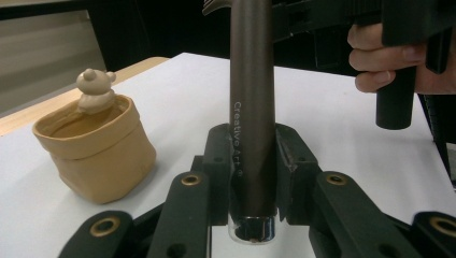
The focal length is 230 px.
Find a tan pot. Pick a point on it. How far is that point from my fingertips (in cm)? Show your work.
Where the fingertips would meet: at (248, 144), depth ≈ 11.4 cm
Tan pot: at (97, 144), depth ≈ 17.8 cm
Ahead = object depth - fingertip depth = 17.8 - 11.4 = 6.4 cm
Right of the fingertips ≈ -11.0 cm
Down from the fingertips ≈ 0.4 cm
Distance = √(ahead² + right² + down²) = √(6.4² + (-11.0)² + 0.4²) = 12.7 cm
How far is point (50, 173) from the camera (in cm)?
24.4
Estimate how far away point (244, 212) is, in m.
0.078
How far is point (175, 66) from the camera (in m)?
0.506
